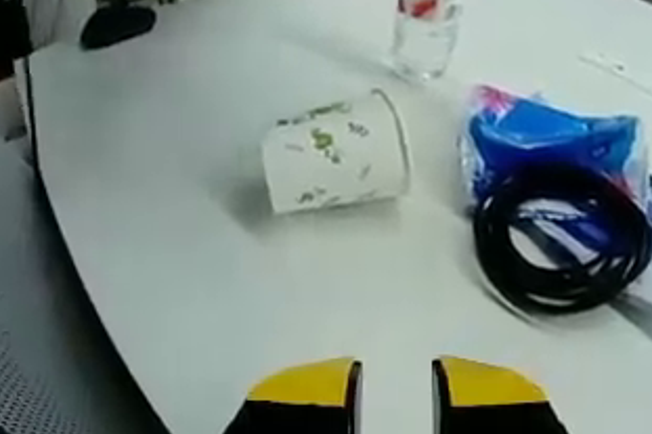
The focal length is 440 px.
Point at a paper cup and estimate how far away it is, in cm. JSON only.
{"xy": [338, 154], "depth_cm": 24.5}
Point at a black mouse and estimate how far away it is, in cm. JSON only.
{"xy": [110, 26], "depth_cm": 43.9}
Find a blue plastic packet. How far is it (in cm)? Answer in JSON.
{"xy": [512, 131], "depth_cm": 29.9}
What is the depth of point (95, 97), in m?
0.352
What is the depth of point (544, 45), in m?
0.547
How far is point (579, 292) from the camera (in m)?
0.225
